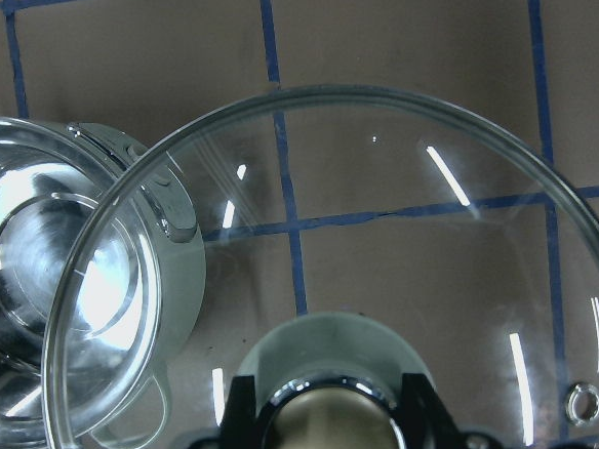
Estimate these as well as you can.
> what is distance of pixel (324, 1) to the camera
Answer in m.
~0.426 meters.
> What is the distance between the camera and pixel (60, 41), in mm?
~442 millimeters.
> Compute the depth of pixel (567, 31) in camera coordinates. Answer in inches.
~16.4 inches.
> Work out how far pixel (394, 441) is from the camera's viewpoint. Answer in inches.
~5.3 inches.
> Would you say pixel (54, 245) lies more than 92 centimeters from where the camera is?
Nope.
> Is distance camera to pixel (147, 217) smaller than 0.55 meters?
Yep.
